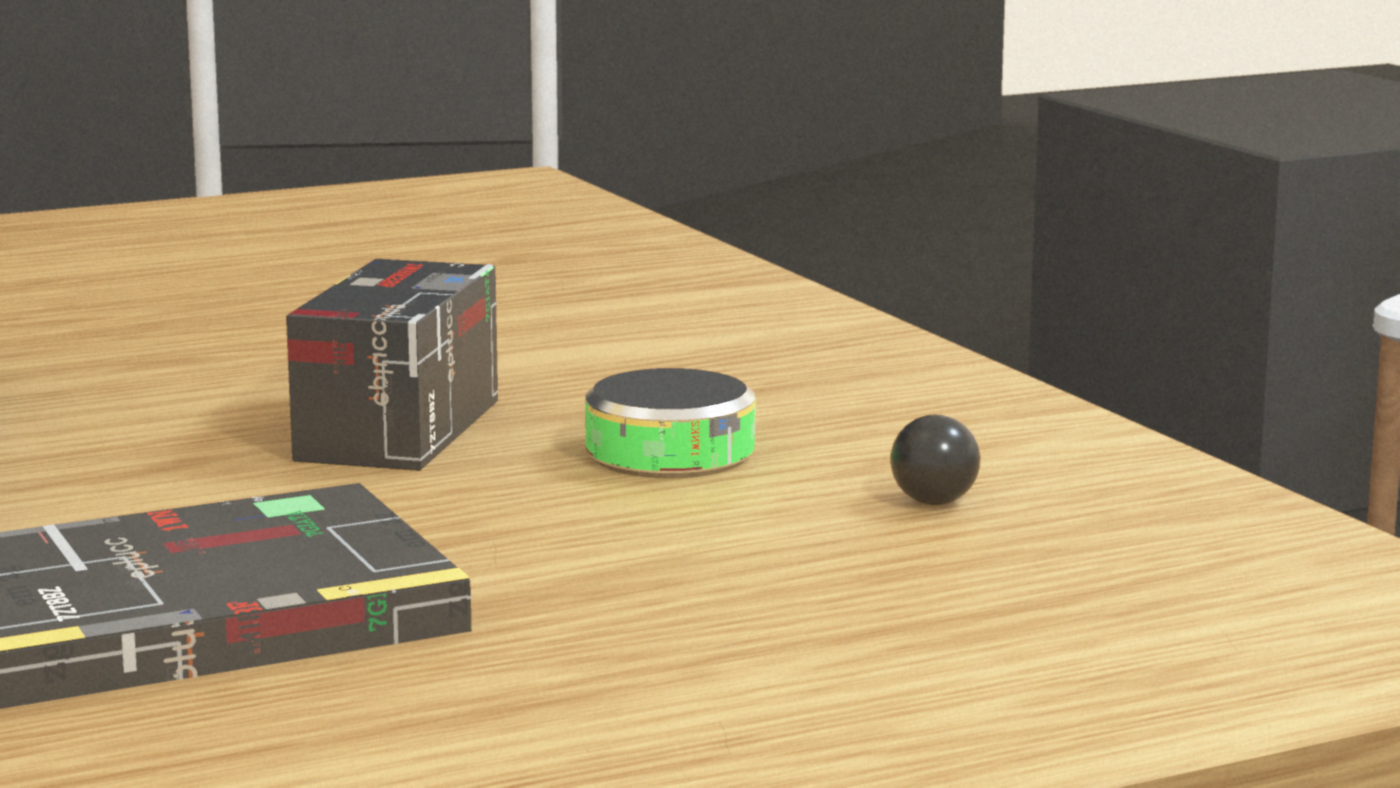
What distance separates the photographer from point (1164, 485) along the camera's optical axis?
50.21 inches

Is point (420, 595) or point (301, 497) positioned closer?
point (420, 595)

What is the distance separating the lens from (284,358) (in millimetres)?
1501

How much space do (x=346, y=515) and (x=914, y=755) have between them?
313 mm

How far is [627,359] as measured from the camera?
1.500m

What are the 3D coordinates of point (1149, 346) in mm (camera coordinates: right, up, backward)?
(607, 64, -3549)

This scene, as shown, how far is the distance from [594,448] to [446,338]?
0.313 ft

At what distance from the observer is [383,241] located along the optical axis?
5.895 ft

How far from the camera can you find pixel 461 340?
134.5cm

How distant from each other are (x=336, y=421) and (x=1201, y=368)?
230.9 cm

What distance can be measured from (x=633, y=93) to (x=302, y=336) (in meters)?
3.950

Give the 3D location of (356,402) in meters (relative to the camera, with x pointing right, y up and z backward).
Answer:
(-0.169, -0.004, -1.293)

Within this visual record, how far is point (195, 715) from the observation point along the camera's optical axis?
999 millimetres

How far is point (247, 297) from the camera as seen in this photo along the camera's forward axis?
5.385 feet

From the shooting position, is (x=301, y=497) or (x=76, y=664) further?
(x=301, y=497)

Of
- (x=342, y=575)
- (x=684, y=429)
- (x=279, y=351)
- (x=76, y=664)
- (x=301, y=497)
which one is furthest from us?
(x=279, y=351)

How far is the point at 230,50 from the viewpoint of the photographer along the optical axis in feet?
9.602
